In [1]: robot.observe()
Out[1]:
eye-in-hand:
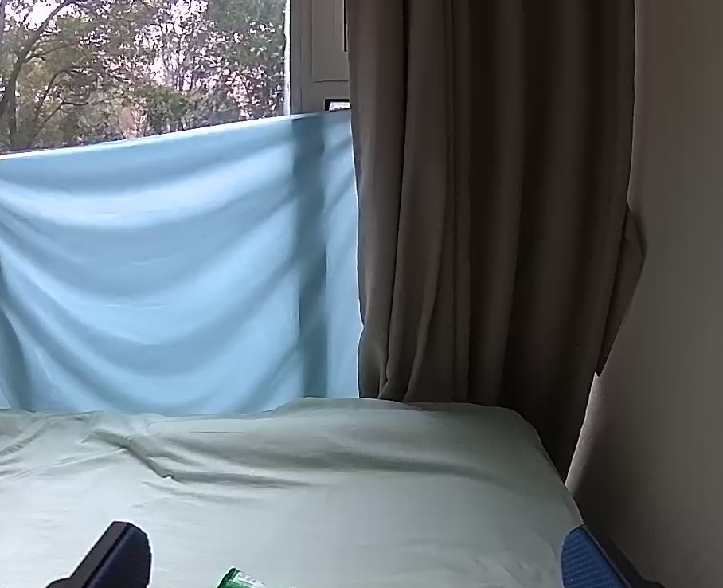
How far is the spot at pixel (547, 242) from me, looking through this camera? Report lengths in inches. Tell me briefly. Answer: Depth: 35.7 in.
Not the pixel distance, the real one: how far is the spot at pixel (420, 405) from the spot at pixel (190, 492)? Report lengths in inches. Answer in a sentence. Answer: That's roughly 18.7 in.
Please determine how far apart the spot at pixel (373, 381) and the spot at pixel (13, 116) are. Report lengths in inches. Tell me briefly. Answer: About 44.2 in, straight-line.
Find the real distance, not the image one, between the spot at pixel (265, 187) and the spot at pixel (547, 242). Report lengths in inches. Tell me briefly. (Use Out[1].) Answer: roughly 23.7 in
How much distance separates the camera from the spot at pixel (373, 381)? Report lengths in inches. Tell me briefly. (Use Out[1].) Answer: About 40.2 in from the camera.
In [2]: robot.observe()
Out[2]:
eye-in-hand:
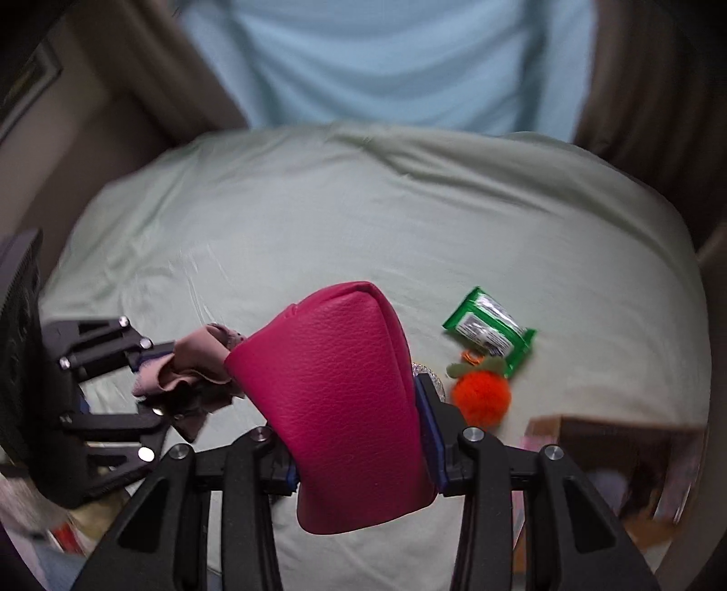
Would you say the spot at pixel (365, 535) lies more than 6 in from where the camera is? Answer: Yes.
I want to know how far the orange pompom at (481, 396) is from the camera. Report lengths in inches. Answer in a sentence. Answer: It's 10.6 in away.
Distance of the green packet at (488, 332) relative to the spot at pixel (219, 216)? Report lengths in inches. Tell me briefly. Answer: About 23.3 in.
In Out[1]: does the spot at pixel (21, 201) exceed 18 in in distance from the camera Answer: Yes.
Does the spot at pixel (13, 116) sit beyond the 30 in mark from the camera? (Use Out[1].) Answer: Yes.
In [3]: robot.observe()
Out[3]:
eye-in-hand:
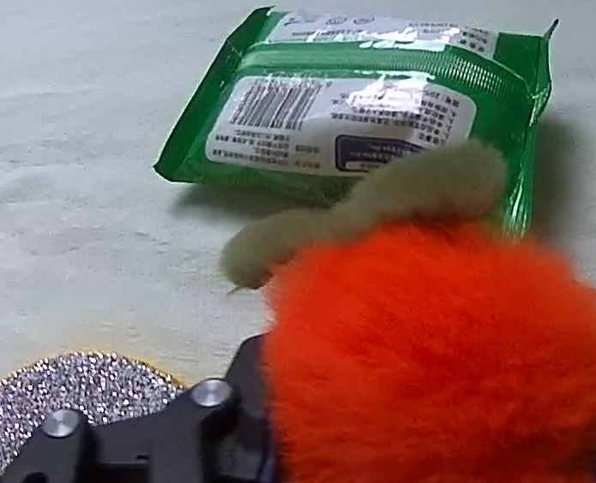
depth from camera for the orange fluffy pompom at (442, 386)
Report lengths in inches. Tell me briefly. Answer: Maybe 2.9 in.
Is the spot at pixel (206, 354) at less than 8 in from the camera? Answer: Yes.
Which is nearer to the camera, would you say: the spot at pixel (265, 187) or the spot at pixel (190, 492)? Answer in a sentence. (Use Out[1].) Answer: The spot at pixel (190, 492) sits closer.
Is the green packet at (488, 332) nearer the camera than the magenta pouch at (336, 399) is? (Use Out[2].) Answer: No.
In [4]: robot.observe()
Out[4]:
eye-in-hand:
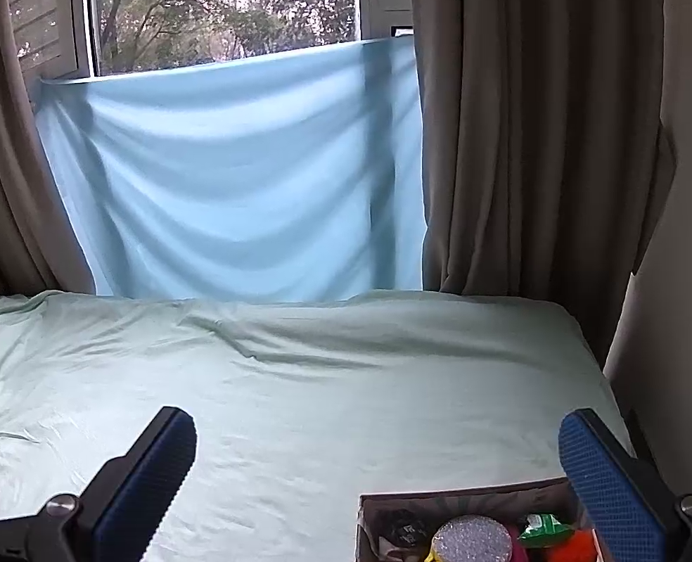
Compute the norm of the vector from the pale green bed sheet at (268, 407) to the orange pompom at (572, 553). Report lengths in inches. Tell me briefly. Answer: 22.5 in or so.
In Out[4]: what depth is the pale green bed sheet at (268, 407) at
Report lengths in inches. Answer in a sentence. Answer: It's about 30.6 in away.
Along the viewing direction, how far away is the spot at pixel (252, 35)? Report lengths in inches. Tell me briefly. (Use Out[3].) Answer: Roughly 6.7 in.
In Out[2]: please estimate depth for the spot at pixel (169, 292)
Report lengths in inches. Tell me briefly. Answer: Somewhere near 19.7 in.
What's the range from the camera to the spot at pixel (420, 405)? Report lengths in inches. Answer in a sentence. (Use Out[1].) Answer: The spot at pixel (420, 405) sits about 37.9 in away.
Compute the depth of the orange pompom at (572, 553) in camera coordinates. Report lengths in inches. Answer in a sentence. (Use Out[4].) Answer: I'd say 16.2 in.
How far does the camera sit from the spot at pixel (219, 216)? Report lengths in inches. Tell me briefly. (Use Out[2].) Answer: 21.9 in from the camera.
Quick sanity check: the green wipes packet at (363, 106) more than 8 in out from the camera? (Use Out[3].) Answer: No.
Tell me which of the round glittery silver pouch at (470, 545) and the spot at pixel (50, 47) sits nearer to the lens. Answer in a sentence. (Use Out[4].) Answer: The round glittery silver pouch at (470, 545) is closest.
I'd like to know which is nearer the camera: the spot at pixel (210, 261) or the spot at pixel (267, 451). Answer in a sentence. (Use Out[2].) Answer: The spot at pixel (267, 451) sits closer.
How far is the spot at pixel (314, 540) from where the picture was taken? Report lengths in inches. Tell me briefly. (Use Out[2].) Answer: Depth: 10.6 in.
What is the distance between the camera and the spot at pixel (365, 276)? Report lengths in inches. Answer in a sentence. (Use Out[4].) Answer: The spot at pixel (365, 276) sits about 49.2 in away.
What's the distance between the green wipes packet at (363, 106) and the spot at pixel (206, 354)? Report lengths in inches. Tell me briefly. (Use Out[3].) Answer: Roughly 2.9 in in a straight line.
